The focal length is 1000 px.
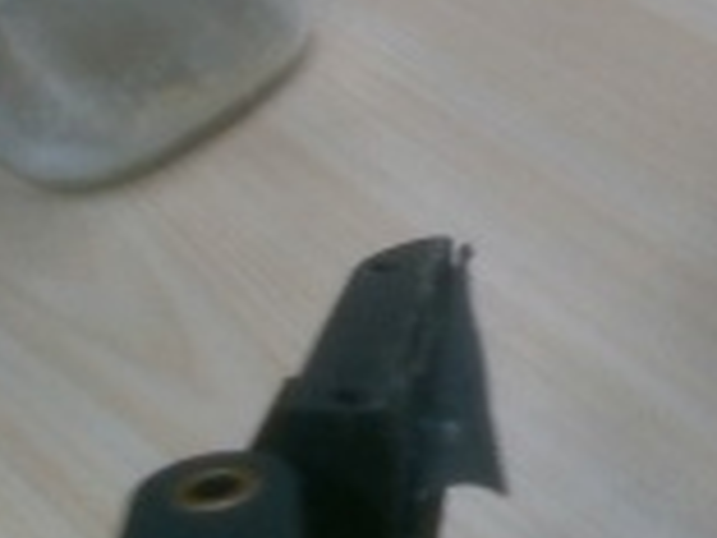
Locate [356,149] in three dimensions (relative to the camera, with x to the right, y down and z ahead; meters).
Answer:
(0.000, -0.024, 0.205)

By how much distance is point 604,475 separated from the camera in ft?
0.502

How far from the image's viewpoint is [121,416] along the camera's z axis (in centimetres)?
17.4

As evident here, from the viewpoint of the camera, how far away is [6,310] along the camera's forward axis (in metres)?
0.192

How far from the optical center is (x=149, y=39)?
190 millimetres

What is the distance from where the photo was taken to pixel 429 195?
19.4 cm

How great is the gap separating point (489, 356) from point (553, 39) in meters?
0.085

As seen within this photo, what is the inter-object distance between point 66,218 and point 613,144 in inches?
4.21

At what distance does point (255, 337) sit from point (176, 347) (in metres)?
0.013

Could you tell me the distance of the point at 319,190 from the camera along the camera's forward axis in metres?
0.199

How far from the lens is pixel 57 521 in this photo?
16.4 centimetres

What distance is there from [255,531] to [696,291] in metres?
0.126

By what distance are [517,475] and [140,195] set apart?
0.311ft

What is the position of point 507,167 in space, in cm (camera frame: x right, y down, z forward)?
(3.0, -2.0, 19.6)

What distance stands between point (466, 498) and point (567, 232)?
56 millimetres

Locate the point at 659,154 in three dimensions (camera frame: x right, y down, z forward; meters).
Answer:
(0.060, -0.023, 0.193)

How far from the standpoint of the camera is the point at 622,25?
0.218m

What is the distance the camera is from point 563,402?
0.532 ft
